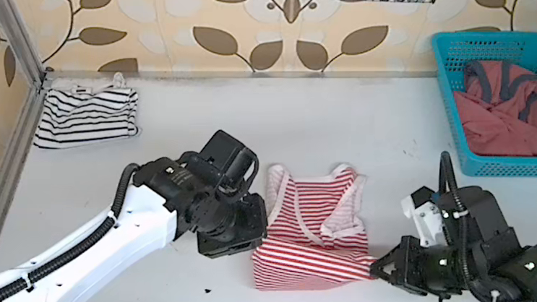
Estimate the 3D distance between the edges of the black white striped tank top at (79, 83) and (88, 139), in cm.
16.3
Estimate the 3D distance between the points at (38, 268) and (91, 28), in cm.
81.3
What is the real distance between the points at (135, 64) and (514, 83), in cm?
83.1
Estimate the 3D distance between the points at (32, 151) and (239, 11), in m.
0.519
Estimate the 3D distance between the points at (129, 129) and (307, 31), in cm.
43.7
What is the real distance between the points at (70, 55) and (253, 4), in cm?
44.5
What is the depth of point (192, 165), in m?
0.645
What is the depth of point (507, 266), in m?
0.584
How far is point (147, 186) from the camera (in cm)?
56.8
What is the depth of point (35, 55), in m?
1.223
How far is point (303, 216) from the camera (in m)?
0.996
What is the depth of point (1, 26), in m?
1.125
